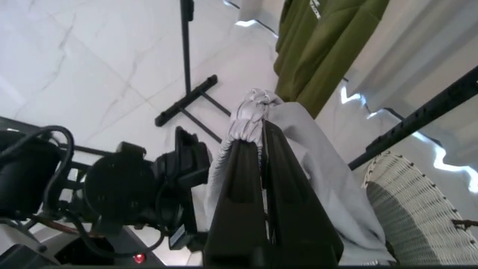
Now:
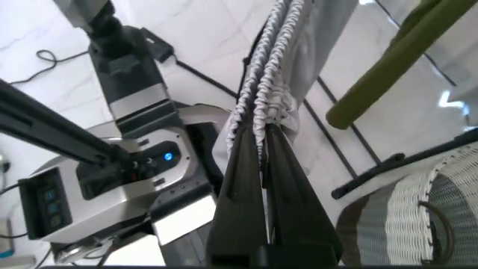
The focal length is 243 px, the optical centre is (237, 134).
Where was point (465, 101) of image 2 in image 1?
[360, 92]
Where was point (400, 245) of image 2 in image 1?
out of view
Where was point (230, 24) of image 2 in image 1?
[116, 81]
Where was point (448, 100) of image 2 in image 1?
[347, 95]
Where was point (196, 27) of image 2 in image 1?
[76, 96]
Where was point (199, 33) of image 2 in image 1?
[81, 102]
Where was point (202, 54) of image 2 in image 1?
[92, 126]
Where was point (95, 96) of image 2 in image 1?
out of view
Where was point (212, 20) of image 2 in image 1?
[93, 83]
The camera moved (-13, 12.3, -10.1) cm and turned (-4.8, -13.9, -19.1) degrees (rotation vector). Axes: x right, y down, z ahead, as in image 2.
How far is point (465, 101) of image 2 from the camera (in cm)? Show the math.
Match in image 1: (360, 92)
Lens distortion: too large to triangulate
Estimated depth ≈ 121.8 cm
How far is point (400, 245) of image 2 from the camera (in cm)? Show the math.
Match in image 1: out of view, so can't triangulate
Estimated depth ≈ 63.1 cm
